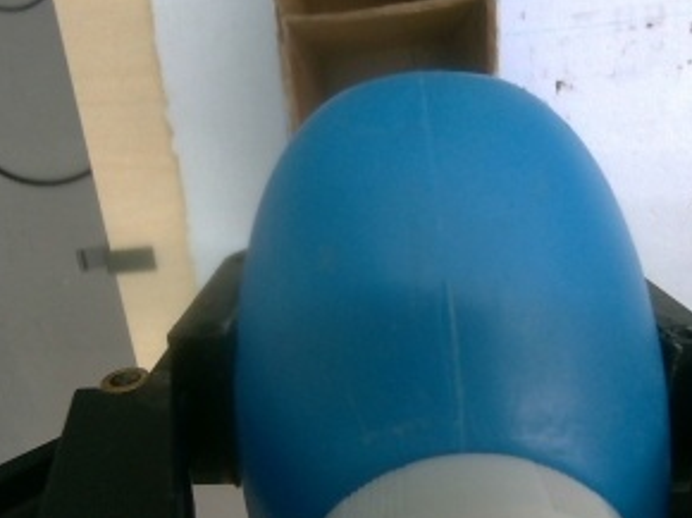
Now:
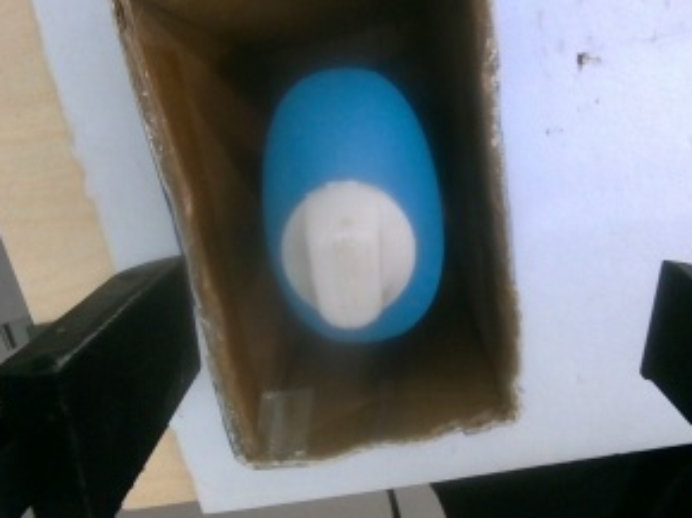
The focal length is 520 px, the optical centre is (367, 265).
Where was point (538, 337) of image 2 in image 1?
hidden
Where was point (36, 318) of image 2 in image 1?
[113, 245]
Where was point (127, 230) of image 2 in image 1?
[199, 181]
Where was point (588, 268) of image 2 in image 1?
hidden
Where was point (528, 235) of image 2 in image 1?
hidden
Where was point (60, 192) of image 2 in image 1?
[148, 146]
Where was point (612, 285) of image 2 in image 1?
hidden
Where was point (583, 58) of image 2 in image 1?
[560, 84]
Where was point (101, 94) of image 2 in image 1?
[193, 73]
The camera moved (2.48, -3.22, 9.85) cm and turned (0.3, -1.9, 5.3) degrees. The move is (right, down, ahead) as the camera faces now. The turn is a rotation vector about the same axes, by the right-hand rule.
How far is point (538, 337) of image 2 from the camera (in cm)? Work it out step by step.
Same point in image 1: hidden, so can't triangulate
Depth: about 33.2 cm
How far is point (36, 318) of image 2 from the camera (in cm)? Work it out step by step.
Same point in image 1: (113, 245)
Lens distortion: small
With the camera's turn undone = (113, 245) rotated by (-0.3, 1.9, -5.3) degrees = (133, 270)
Parallax in x = 133 - 36 = 97 px
Pixels from centre = 133 - 367 = -234 px
Depth = (focal length * move right - pixels from centre * move ahead) / parallax = (520 * 2.48 - (-234) * 9.85) / 97 = (1289.6 - (-2304.9)) / 97 = 3594.5 / 97 = 37.1 cm
